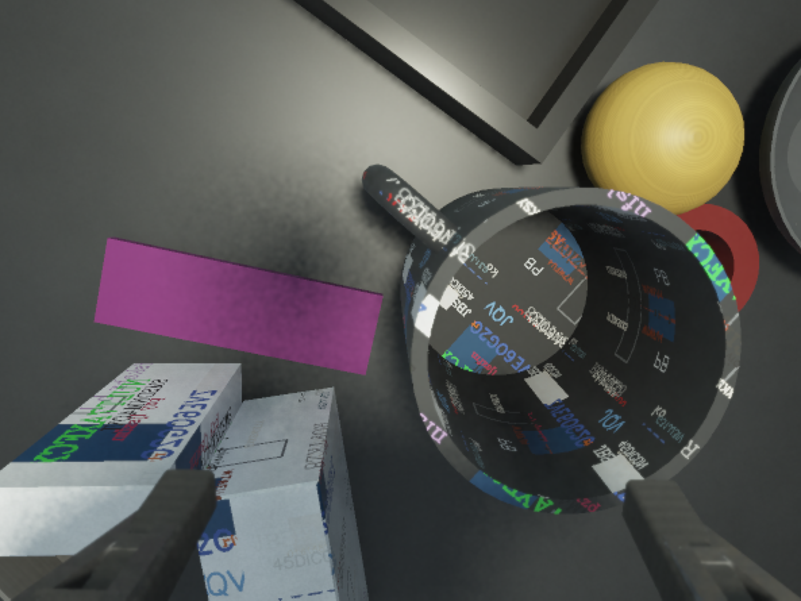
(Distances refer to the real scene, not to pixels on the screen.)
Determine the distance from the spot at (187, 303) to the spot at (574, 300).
0.16 m
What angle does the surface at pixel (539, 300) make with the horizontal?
0°
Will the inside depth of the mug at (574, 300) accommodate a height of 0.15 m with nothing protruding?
no
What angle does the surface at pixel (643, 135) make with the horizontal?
36°
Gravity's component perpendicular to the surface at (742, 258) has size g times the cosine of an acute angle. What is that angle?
0°
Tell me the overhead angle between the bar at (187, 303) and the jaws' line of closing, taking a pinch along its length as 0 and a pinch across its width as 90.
12°
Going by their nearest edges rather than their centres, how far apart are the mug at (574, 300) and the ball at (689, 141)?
0.01 m
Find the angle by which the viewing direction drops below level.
79°
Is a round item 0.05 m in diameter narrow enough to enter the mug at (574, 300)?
yes
